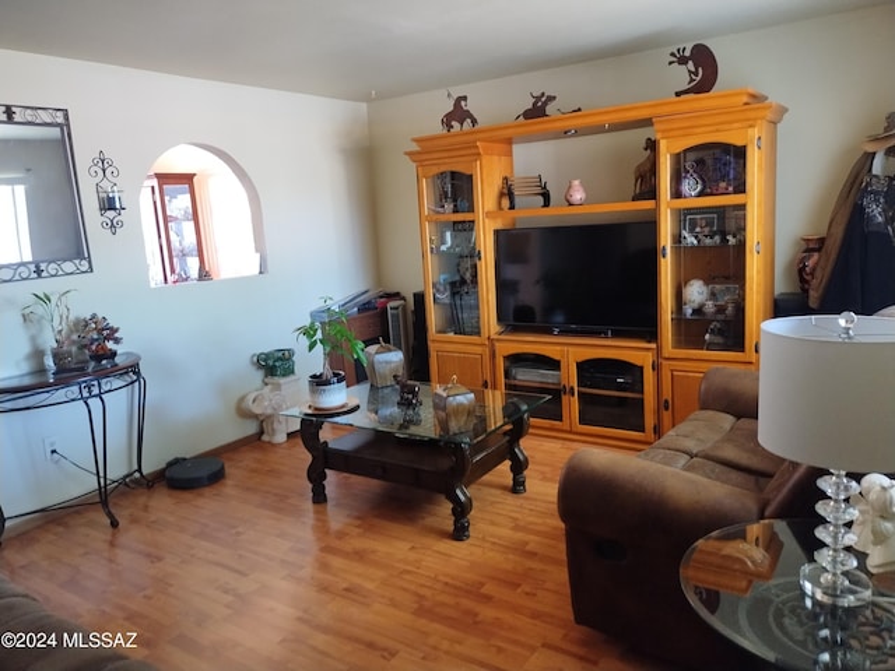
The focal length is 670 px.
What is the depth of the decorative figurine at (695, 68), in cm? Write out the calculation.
Endpoints: (695, 43), (695, 94)
Physical size ≈ 28.3 cm
Apparent size = 94 − 43 = 51 px
Distance from the camera = focal length × physical size / apparent size = 670 × 28.3 / 51 = 371.8 cm
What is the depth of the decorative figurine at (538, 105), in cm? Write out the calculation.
Endpoints: (514, 119), (555, 95)
Physical size ≈ 30.2 cm
Apparent size = √((555 − 514)² + (119 − 95)²) = 48 px
Distance from the camera = focal length × physical size / apparent size = 670 × 30.2 / 48 = 421.5 cm
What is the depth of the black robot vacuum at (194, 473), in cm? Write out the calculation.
Endpoints: (163, 475), (225, 470)
Physical size ≈ 36.2 cm
Apparent size = √((225 − 163)² + (475 − 470)²) = 62 px
Distance from the camera = focal length × physical size / apparent size = 670 × 36.2 / 62 = 391.2 cm
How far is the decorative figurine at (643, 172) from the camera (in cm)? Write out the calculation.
Endpoints: (648, 137), (643, 200)
Physical size ≈ 37.6 cm
Apparent size = √((648 − 643)² + (200 − 137)²) = 63 px
Distance from the camera = focal length × physical size / apparent size = 670 × 37.6 / 63 = 399.9 cm
